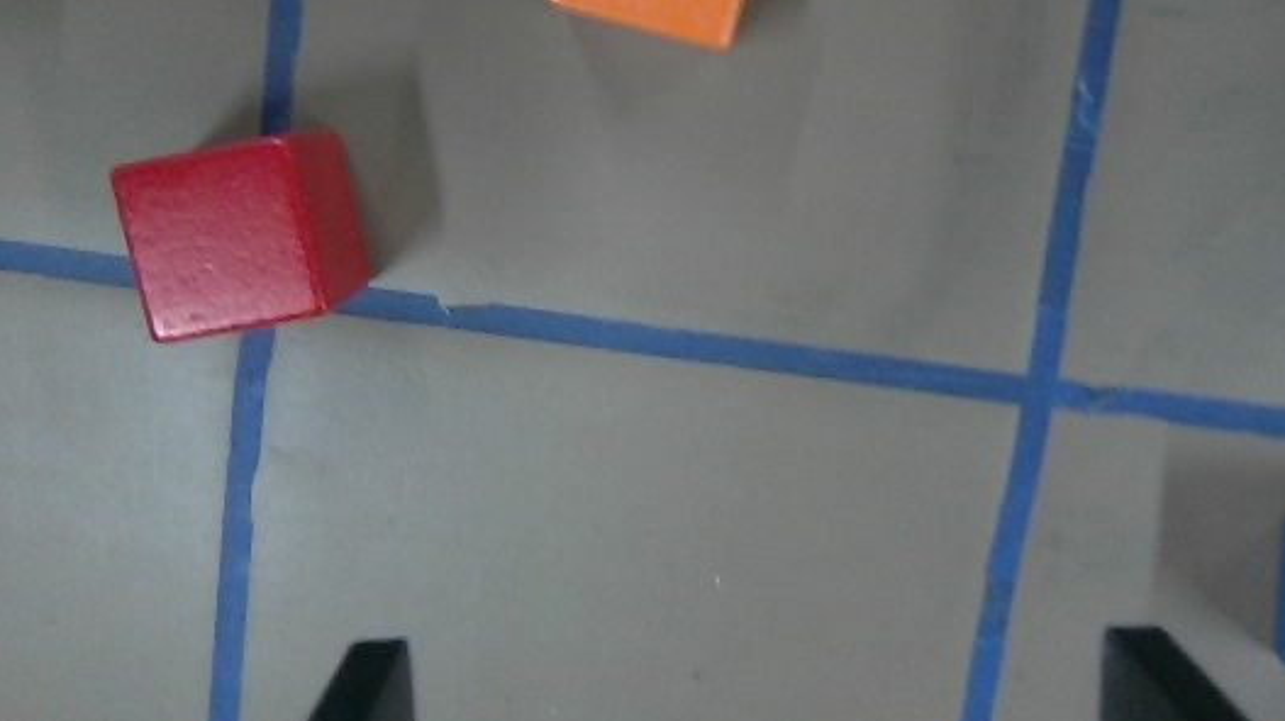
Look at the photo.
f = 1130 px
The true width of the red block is 6.2 cm.
